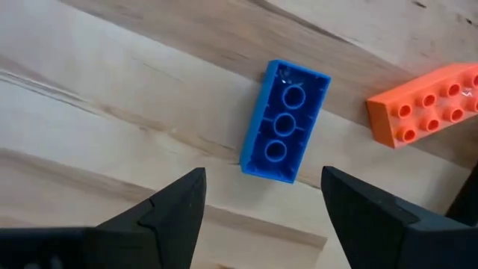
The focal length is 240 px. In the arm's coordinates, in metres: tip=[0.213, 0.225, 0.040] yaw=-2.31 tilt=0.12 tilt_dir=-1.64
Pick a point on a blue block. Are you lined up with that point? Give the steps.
Blue block: pixel (284, 134)
Where the gripper would land: (257, 152)
Error right in the image ≈ 0.015 m
Error up in the image ≈ 0.010 m
Image right, in the arm's axes = (cos(yaw), sin(yaw)) = (cos(-2.31), sin(-2.31)) = (-0.674, -0.739)
Image up, in the arm's axes = (-sin(yaw), cos(yaw)) = (0.739, -0.674)
Move = error right * image right + error up * image up = 0.015 * (-0.674, -0.739) + 0.010 * (0.739, -0.674) = (-0.003, -0.018) m
Goal = tip + move = (0.213, 0.225) + (-0.003, -0.018) = (0.210, 0.207) m
Distance to move = sqrt((-0.003)^2 + (-0.018)^2) = 0.018 m
Lined up (within 0.02 m)? 0.018 < 0.02, so yes
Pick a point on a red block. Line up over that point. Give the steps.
Red block: pixel (429, 104)
Where the gripper would land: (257, 152)
Error right in the image ≈ 0.109 m
Error up in the image ≈ 0.025 m
Image right, in the arm's axes = (cos(yaw), sin(yaw)) = (cos(-2.31), sin(-2.31)) = (-0.674, -0.739)
Image up, in the arm's axes = (-sin(yaw), cos(yaw)) = (0.739, -0.674)
Move = error right * image right + error up * image up = 0.109 * (-0.674, -0.739) + 0.025 * (0.739, -0.674) = (-0.055, -0.097) m
Goal = tip + move = (0.213, 0.225) + (-0.055, -0.097) = (0.158, 0.128) m
Distance to move = sqrt((-0.055)^2 + (-0.097)^2) = 0.112 m
Lined up before moving (within 0.02 m)? 0.112 >= 0.02, so no
